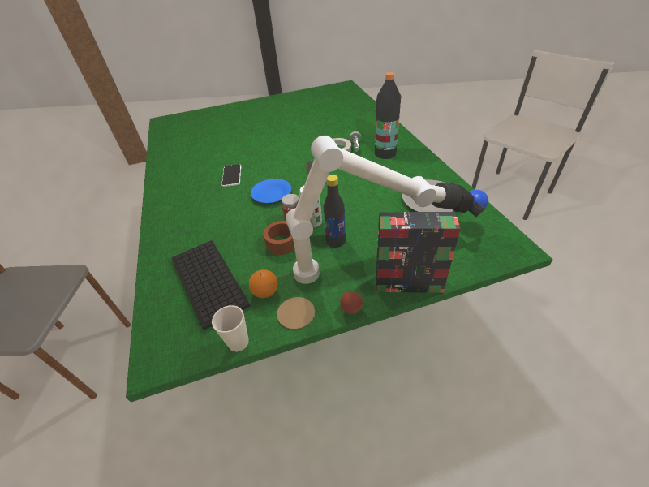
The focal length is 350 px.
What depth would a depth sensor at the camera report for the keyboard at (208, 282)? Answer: 99 centimeters
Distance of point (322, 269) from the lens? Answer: 102 centimeters
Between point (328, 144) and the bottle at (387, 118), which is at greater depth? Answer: the bottle at (387, 118)
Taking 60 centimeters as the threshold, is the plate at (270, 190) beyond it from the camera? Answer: yes
